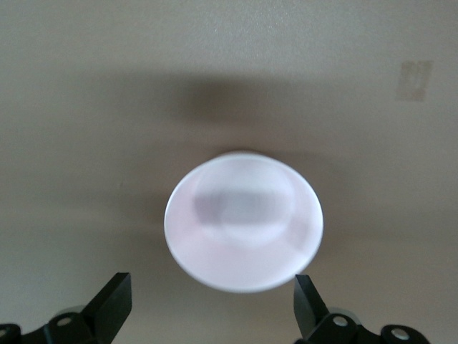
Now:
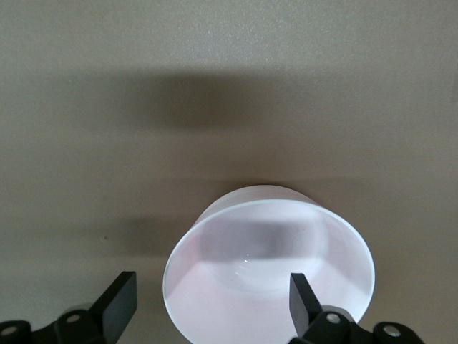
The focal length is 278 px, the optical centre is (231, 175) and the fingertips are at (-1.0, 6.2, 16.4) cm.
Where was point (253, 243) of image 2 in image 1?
[236, 205]
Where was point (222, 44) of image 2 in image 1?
[225, 40]
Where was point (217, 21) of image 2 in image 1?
[223, 22]
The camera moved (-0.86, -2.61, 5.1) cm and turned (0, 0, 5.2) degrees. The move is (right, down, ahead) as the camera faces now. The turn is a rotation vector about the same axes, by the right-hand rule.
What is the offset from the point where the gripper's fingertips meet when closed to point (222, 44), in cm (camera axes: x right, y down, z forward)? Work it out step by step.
In image 1: (225, 40)
Lens distortion: small
Corrected for the turn = (225, 40) rotated by (0, 0, -5.2) degrees = (213, 41)
Parallax in x = 213 - 222 = -9 px, too small to triangulate
Depth ≈ 15.4 cm
Right of the camera = (x - centre x) · depth / focal length = (222 - 231) · 15.4 / 278 = -0.5 cm
Down from the camera = (y - centre y) · depth / focal length = (44 - 175) · 15.4 / 278 = -7.3 cm
From the fingertips = (right, down, depth) - fingertips = (-0.5, -7.3, 15.4) - (-1.0, 6.2, 16.4) = (0.5, -13.5, -1.0) cm
Is that point where the fingertips would close? no
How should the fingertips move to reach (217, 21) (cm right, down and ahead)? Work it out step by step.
In image 1: (223, 22)
Lens distortion: small
Corrected for the turn = (223, 22) rotated by (0, 0, -5.2) degrees = (209, 23)
Parallax in x = 209 - 217 = -8 px, too small to triangulate
Depth ≈ 15.0 cm
Right of the camera = (x - centre x) · depth / focal length = (217 - 231) · 15.0 / 278 = -0.8 cm
Down from the camera = (y - centre y) · depth / focal length = (21 - 175) · 15.0 / 278 = -8.3 cm
From the fingertips = (right, down, depth) - fingertips = (-0.8, -8.3, 15.0) - (-1.0, 6.2, 16.4) = (0.2, -14.5, -1.4) cm
Is that point where the fingertips would close? no
